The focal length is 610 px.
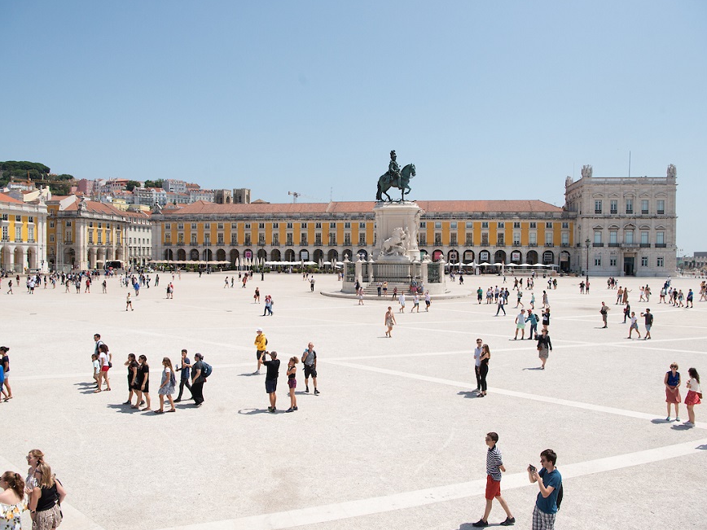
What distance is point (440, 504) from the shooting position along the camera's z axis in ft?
21.9

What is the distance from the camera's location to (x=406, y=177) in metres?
42.4

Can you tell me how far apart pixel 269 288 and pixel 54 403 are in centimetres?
3704

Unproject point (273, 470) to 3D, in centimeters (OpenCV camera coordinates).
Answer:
(-100, 257, 758)

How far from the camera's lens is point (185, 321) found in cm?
2332

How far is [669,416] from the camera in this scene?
9.87 meters

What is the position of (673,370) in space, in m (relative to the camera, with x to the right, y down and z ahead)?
(5.24, 1.72, 9.95)

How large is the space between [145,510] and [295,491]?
163 centimetres

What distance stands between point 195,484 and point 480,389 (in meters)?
6.23

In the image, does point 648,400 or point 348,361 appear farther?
point 348,361

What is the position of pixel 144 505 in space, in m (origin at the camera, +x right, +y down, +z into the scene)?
(-2.27, 2.61, 6.58)

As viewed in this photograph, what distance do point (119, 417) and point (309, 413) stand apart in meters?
3.08

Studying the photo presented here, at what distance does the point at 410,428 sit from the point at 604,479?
292cm

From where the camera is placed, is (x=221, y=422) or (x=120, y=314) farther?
(x=120, y=314)

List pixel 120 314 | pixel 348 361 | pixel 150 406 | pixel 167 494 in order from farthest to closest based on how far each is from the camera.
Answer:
pixel 120 314 > pixel 348 361 > pixel 150 406 > pixel 167 494

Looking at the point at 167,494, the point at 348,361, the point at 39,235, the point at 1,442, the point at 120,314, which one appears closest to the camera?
the point at 167,494

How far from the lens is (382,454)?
26.7 ft

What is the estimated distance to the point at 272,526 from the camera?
242 inches

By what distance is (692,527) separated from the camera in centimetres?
613

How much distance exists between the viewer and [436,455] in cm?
813

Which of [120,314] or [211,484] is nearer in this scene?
[211,484]

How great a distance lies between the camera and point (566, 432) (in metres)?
9.13

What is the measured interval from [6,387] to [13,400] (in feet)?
0.81
